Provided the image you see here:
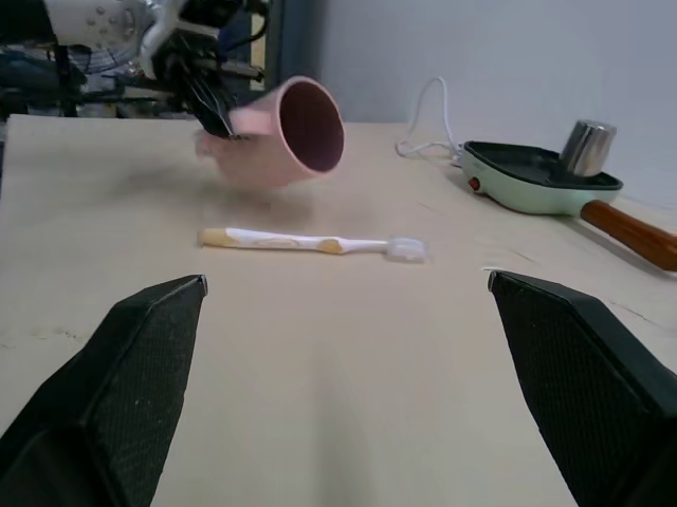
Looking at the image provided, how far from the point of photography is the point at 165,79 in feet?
1.054

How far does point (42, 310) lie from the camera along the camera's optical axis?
23.9 cm

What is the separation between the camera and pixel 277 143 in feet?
1.029

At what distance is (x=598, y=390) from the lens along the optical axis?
6.4cm

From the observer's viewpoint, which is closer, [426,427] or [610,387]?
[610,387]

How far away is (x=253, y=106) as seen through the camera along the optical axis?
31.6 centimetres

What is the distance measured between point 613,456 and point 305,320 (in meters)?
0.209

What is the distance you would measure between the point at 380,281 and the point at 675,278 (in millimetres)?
283

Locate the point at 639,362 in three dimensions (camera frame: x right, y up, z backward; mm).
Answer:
(45, -16, -61)

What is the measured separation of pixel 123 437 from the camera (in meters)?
0.061

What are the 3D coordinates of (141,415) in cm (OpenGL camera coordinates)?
(-3.1, -2.6, -6.6)

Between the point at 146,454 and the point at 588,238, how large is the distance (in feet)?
1.603

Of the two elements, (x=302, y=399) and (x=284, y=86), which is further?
(x=284, y=86)

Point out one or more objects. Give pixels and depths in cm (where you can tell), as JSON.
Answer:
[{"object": "toothbrush", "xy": [312, 243], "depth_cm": 34.1}, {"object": "mug", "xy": [287, 131]}]

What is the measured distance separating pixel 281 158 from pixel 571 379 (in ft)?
0.932

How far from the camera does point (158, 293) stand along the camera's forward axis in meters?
0.080

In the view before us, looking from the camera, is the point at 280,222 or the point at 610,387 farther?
the point at 280,222

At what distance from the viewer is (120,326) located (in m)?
0.068
